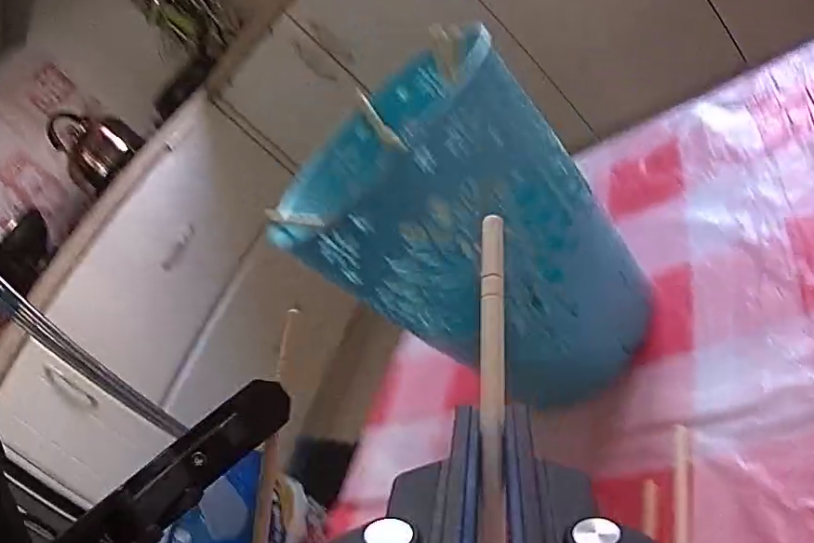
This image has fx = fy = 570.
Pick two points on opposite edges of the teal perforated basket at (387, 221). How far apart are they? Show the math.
Real size: about 18.9 cm
Opposite edges: (358, 115), (619, 373)
Size in the image = sqrt((619 - 358)^2 + (373 - 115)^2) = 367 px
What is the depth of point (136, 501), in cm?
13.1
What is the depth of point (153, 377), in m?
1.065
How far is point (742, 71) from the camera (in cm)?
98.7
